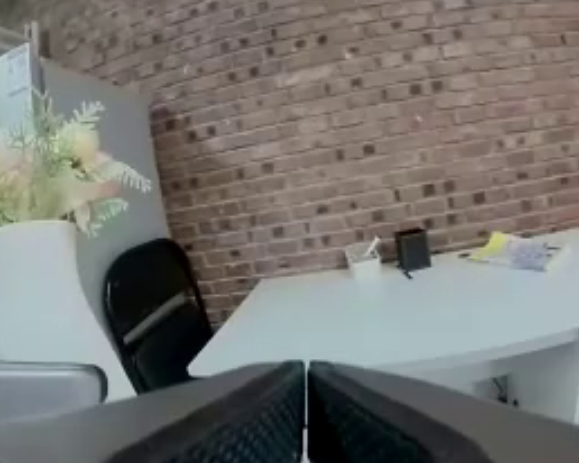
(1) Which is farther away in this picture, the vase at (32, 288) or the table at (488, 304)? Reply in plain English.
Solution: The table is the farther one.
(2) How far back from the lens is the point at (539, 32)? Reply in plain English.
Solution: Approximately 91.3 cm.
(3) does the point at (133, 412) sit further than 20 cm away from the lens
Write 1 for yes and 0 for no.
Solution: 0
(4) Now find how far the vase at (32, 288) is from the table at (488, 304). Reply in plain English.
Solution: Estimated: 81.2 cm.
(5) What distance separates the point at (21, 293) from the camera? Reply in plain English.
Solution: It's roughly 16.5 cm from the lens.
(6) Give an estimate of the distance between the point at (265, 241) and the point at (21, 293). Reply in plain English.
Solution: The distance is about 108.4 cm.
